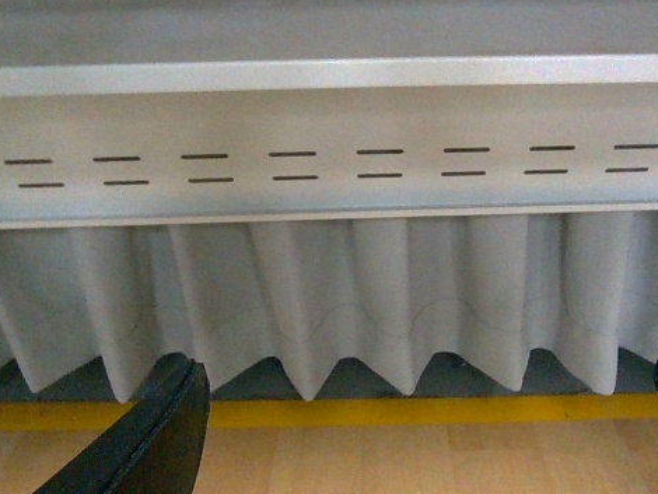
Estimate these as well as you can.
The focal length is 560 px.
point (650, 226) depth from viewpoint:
679 millimetres
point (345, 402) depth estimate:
787 millimetres
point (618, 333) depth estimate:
708 millimetres
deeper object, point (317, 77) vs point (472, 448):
point (472, 448)
